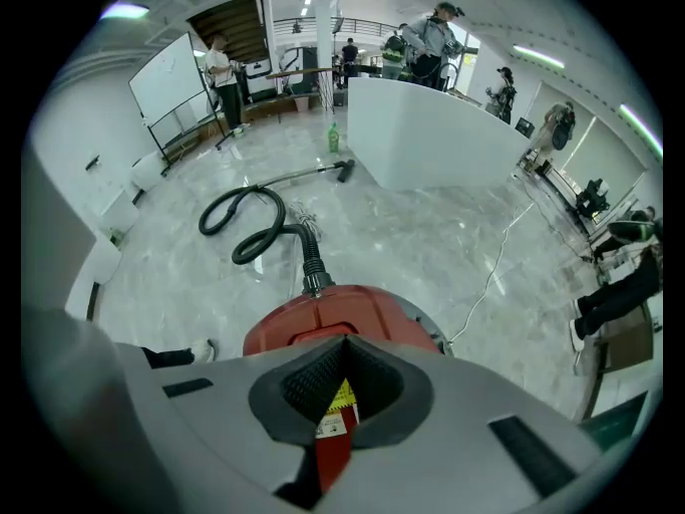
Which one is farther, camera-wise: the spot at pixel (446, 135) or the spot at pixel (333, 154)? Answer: the spot at pixel (333, 154)
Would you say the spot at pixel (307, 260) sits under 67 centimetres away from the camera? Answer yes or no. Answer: yes
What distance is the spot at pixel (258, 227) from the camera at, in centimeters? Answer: 73.5 centimetres
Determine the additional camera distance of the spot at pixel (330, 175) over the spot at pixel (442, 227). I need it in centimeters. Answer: 19.6 centimetres
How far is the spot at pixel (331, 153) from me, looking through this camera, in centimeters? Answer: 114.0 centimetres
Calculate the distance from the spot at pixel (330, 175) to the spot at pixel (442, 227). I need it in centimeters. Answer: 78.4 centimetres
